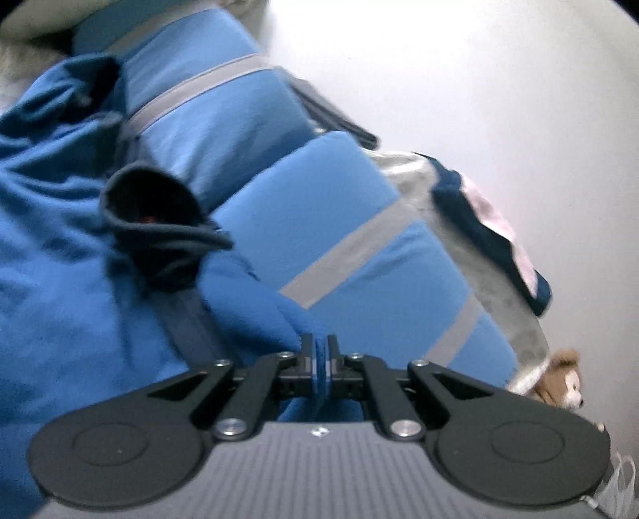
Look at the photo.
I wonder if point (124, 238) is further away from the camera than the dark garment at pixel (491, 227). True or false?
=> False
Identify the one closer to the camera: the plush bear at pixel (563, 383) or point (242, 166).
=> Point (242, 166)
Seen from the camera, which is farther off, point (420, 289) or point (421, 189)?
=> Point (421, 189)
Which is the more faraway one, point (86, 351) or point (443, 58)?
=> Point (443, 58)
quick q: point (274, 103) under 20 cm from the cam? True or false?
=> False
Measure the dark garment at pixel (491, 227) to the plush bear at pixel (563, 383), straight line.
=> 57.4 cm
